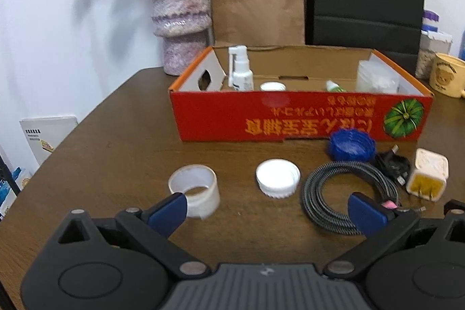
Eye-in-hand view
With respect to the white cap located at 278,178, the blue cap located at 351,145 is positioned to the right in the frame.
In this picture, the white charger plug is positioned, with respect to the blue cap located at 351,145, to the right.
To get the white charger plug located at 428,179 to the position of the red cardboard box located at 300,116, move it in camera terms 12.2 cm left, 6.5 cm up and 8.1 cm forward.
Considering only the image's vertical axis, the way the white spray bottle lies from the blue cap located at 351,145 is up.
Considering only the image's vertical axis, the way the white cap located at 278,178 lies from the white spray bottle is down.
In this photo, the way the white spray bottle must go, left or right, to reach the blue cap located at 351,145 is right.
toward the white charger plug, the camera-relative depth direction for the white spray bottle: closer
